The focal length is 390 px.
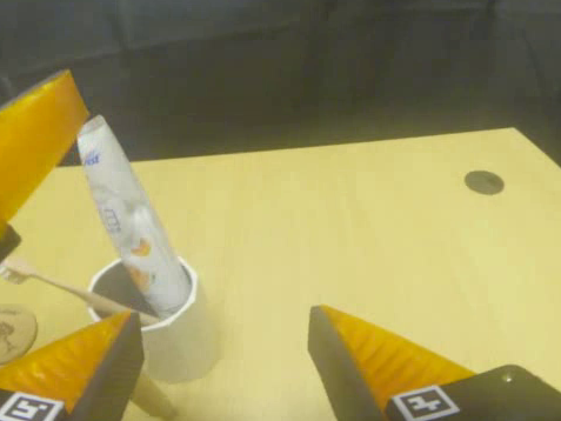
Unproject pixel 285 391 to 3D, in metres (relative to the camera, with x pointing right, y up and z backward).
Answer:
(0.008, -0.152, -0.249)

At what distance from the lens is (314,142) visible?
66.4cm

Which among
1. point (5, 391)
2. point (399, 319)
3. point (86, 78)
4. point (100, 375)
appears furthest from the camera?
point (86, 78)

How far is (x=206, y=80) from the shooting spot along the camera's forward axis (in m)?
0.591

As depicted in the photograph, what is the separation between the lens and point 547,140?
0.627 meters

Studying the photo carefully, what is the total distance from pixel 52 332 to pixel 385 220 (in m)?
0.361

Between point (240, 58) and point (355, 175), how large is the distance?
290 millimetres

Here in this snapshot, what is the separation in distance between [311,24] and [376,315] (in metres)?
0.482

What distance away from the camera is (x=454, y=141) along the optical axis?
0.535 metres

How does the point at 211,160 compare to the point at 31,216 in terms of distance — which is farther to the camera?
the point at 211,160

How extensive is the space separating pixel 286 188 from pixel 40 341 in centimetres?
34.8

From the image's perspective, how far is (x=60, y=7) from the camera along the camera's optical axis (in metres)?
0.498

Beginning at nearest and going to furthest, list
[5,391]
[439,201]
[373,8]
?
[5,391]
[439,201]
[373,8]

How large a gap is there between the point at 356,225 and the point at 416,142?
0.758 feet

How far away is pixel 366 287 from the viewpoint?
1.082 feet

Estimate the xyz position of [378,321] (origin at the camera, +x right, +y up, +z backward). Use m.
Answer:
(0.082, -0.106, -0.296)

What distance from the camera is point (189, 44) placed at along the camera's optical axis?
0.548 meters

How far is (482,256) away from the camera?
337 millimetres

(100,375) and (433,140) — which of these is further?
(433,140)

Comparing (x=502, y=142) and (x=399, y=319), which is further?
(x=502, y=142)

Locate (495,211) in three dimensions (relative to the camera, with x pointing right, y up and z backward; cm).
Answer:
(25.1, -1.1, -38.9)

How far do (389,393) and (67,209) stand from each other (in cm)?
50.1

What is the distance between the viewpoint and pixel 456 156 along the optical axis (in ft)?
1.637
